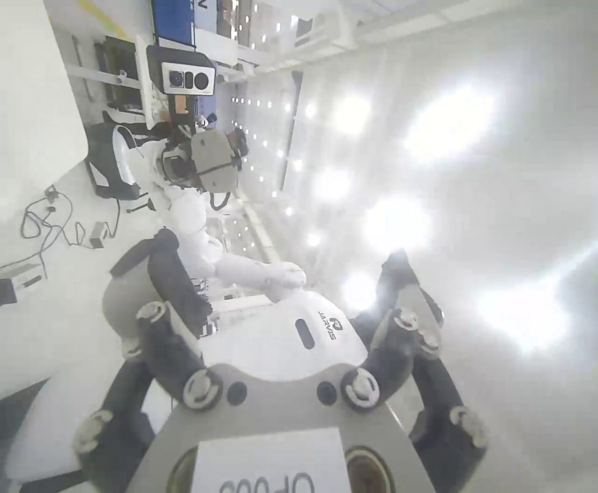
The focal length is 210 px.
> I'm checking: the point at (465, 223) further than 2 m from the camera? True or false?
true
> what is distance of the point at (511, 202) to the camera
Report lengths in m. Leave out the unit.
2.63
> I need the actual distance from the point at (465, 223) to the point at (498, 157), not the on-screen one. Report lengths in m. Leave out the unit.
0.90
> From the camera, how far is the point at (115, 227)? Report lengths in m. Leave out the unit.
2.47
> Depth estimate for the point at (80, 59), please. Report lengths in m. Leave out the unit.
1.85
> By what amount is the point at (498, 157) deeper than the point at (52, 220)? Report lengths in m. Leave out the unit.
1.28
> How far is the point at (511, 202) from the point at (476, 293)? Report lengths in m. Leave out the unit.
1.29
> how far away is the point at (476, 293) from the camera in this shot
Report lengths in m. Leave out the unit.
2.97
